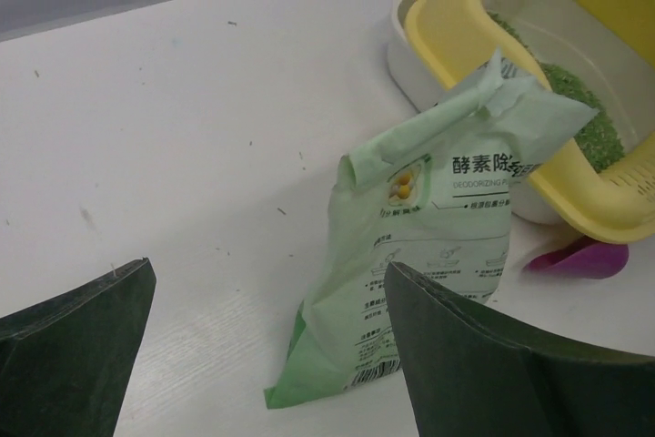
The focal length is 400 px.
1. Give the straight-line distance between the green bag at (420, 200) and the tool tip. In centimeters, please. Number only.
14.3
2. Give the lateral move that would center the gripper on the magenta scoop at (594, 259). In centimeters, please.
right 32.2
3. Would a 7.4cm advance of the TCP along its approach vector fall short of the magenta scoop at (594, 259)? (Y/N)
Y
